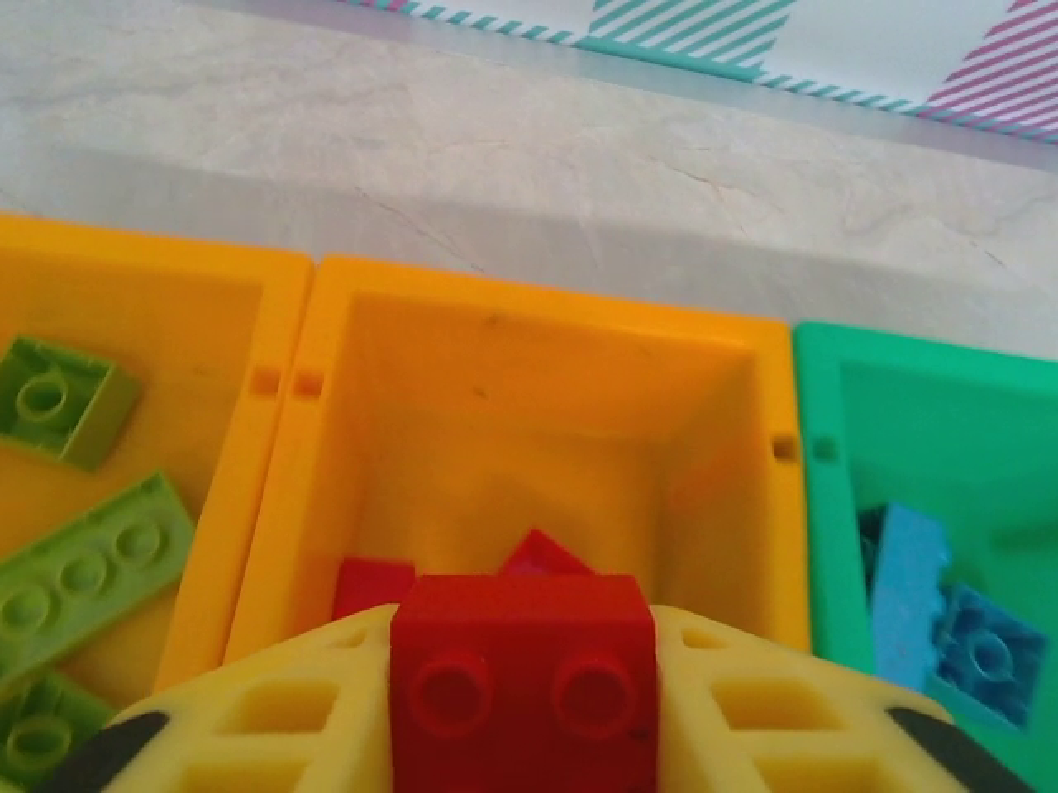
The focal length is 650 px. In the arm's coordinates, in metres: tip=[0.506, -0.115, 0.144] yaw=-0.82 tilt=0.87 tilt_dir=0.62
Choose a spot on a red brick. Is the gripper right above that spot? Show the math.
Red brick: pixel (521, 678)
Spot straight below the gripper: (525, 644)
Gap right in the image: about -0.003 m
Gap up in the image: about -0.005 m
Image right, in the arm's axes = (cos(yaw), sin(yaw)) = (cos(-0.82), sin(-0.82)) = (0.682, -0.731)
Image up, in the arm's axes = (-sin(yaw), cos(yaw)) = (0.731, 0.682)
Move = gap right * image right + gap up * image up = -0.003 * (0.682, -0.731) + (-0.005) * (0.731, 0.682) = (-0.006, -0.001) m
Goal = tip + move = (0.506, -0.115) + (-0.006, -0.001) = (0.500, -0.116) m
Length of the move = sqrt((-0.006)^2 + (-0.001)^2) = 0.006 m
Lined up (within 0.02 m)? 0.006 < 0.02, so yes
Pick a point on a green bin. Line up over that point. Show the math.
Green bin: pixel (926, 356)
Spot straight below the gripper: (525, 644)
Gap right in the image: about 0.111 m
Gap up in the image: about 0.071 m
Image right, in the arm's axes = (cos(yaw), sin(yaw)) = (cos(-0.82), sin(-0.82)) = (0.682, -0.731)
Image up, in the arm's axes = (-sin(yaw), cos(yaw)) = (0.731, 0.682)
Move = gap right * image right + gap up * image up = 0.111 * (0.682, -0.731) + 0.071 * (0.731, 0.682) = (0.128, -0.033) m
Goal = tip + move = (0.506, -0.115) + (0.128, -0.033) = (0.634, -0.148) m
Length of the move = sqrt(0.128^2 + (-0.033)^2) = 0.132 m
Lined up already (within 0.02 m)? 0.132 >= 0.02, so no
